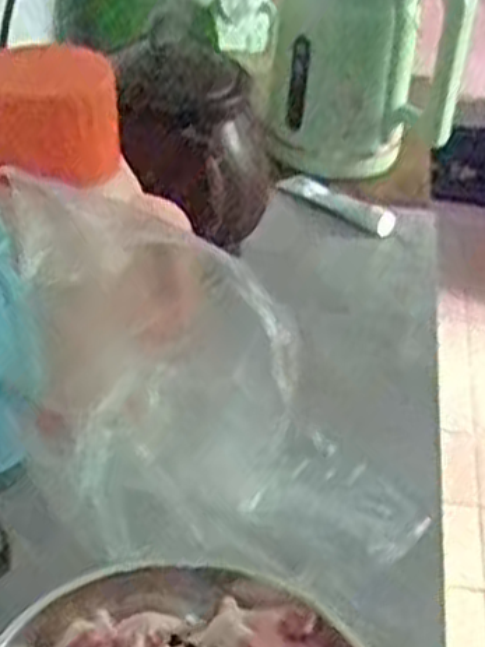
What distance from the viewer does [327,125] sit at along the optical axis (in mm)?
1147

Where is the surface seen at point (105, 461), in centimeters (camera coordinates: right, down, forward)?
(-8.7, 8.8, 68.8)

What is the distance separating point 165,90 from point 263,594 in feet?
1.34

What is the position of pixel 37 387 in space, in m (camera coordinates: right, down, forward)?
(-0.130, 0.041, 0.689)

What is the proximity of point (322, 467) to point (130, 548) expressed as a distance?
17.9cm

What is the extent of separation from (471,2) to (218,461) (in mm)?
613

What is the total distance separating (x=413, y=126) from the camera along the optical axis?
1206mm

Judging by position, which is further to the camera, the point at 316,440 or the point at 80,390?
the point at 316,440

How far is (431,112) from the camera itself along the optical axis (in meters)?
1.19

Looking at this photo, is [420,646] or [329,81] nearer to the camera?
[420,646]

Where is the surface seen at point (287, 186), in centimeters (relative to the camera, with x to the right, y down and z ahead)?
(4.7, -14.1, 114.6)

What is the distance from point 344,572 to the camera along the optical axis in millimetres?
664

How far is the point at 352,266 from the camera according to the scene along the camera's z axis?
3.615ft

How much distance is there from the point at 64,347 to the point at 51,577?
0.14 m

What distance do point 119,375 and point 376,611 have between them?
220 mm

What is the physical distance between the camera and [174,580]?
67.1cm

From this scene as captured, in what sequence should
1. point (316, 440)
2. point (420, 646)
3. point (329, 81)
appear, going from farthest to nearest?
point (329, 81) > point (316, 440) > point (420, 646)

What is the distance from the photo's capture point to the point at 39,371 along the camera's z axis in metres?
0.69

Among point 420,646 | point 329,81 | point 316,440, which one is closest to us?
point 420,646

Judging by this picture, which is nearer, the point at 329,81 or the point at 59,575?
the point at 59,575

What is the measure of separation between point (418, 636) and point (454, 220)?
1907 mm

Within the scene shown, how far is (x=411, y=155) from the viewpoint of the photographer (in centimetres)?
123.8

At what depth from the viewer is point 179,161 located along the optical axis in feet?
2.88
